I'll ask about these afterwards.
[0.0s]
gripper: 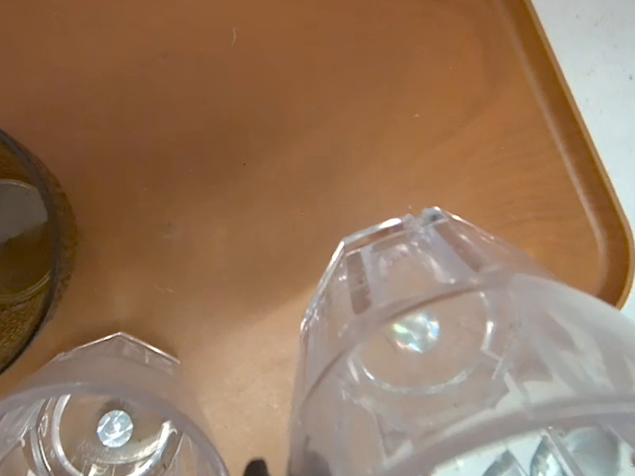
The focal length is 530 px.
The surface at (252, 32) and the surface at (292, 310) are 11cm apart.
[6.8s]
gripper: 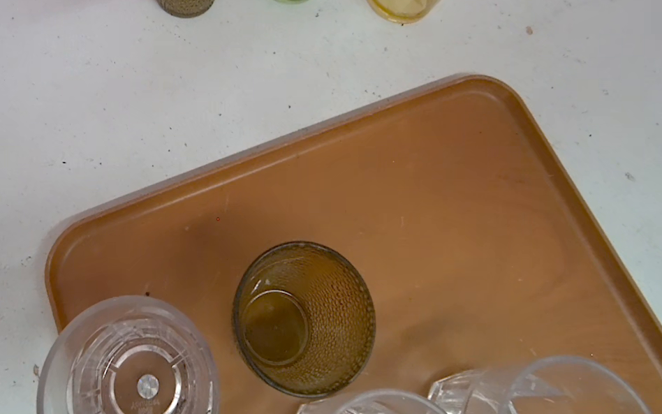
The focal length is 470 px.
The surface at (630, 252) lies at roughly 42cm from the camera.
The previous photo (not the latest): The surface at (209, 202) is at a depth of 22cm.
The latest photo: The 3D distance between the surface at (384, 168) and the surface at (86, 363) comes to 25cm.
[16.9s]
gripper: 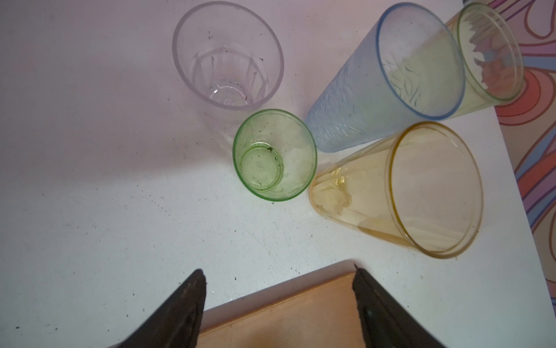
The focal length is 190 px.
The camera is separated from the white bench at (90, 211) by 19cm.
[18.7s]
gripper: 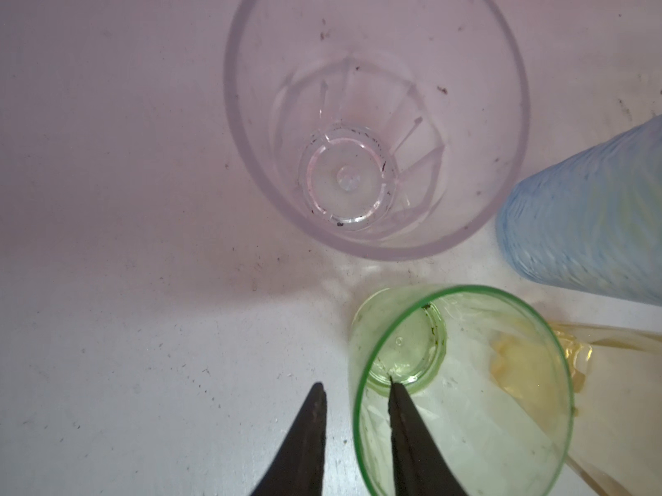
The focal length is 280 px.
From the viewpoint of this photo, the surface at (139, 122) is 15cm away.
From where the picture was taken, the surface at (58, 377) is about 15cm away.
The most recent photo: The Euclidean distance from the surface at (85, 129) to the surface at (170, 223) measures 6cm.
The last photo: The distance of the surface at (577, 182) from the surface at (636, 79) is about 16cm.
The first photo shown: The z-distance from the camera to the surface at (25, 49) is 20cm.
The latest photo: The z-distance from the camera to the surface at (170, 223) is 15cm.
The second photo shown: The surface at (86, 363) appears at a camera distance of 22cm.
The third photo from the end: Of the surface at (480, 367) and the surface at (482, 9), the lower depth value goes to the surface at (480, 367).
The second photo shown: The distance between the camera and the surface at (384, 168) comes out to 38cm.
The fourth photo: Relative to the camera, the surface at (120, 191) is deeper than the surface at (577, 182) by 4cm.
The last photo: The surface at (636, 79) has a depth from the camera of 18cm.
